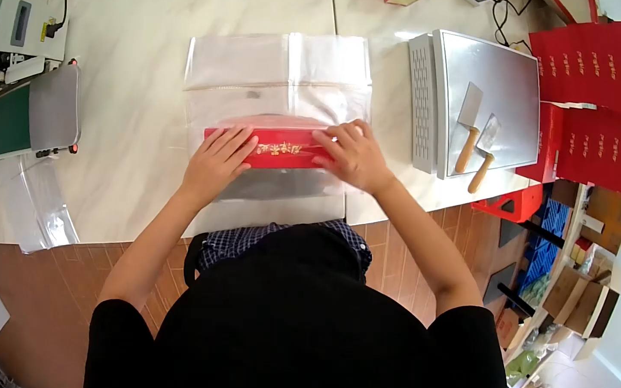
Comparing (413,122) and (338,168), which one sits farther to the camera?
(413,122)

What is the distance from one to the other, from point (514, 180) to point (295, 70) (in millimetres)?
886

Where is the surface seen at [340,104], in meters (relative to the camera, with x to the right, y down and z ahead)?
(0.065, -0.193, 0.544)

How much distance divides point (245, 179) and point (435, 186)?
19.37 inches

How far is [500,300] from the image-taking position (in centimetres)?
222.0

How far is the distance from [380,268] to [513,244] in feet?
5.113

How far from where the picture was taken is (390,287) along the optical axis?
62.73 inches

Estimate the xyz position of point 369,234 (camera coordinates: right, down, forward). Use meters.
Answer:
(0.365, 0.255, 1.614)

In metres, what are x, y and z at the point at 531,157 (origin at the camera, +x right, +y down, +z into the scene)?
(0.640, -0.095, 0.561)

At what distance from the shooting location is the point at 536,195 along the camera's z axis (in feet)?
3.759

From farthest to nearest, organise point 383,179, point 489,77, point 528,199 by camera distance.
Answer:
1. point 528,199
2. point 489,77
3. point 383,179

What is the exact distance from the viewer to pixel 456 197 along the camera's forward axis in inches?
27.93

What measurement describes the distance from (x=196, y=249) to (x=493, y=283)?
278.7 centimetres

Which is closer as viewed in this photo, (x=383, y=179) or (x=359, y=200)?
(x=383, y=179)

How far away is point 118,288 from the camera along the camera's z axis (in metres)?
0.278

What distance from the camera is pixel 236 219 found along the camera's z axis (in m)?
0.571

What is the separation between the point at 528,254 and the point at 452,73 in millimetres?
2528

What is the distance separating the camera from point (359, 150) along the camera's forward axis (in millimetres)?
395

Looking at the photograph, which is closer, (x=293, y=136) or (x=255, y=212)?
(x=293, y=136)

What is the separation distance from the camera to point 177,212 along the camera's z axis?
0.365 meters

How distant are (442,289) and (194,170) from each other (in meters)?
0.417

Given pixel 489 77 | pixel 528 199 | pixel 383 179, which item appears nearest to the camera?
pixel 383 179

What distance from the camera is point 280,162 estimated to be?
43.8 centimetres
